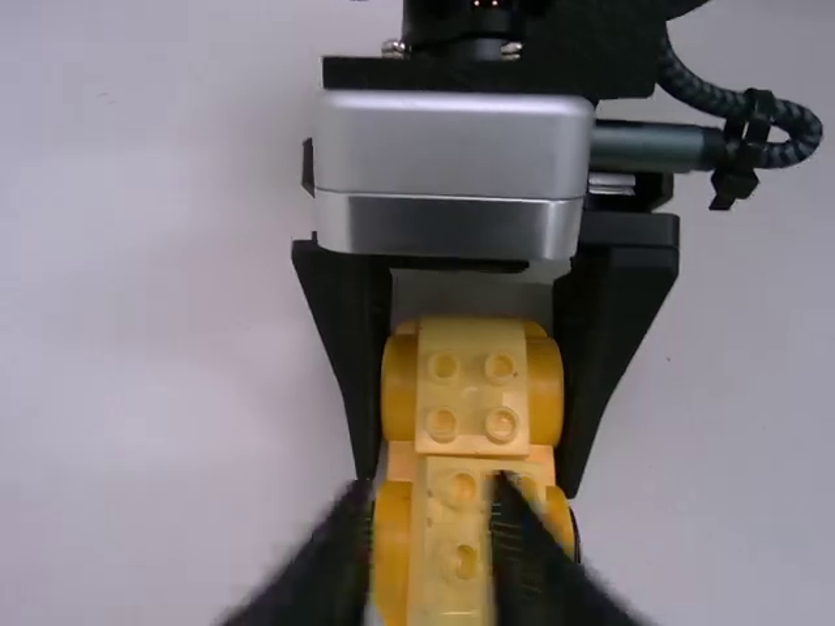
In this wrist-cam shot, is the pale yellow block at (471, 411) on the left or the right side of the fingers?

right

Forward distance along the gripper's pointing direction, fingertips to the pale yellow block at (471, 411)?

4.8 centimetres

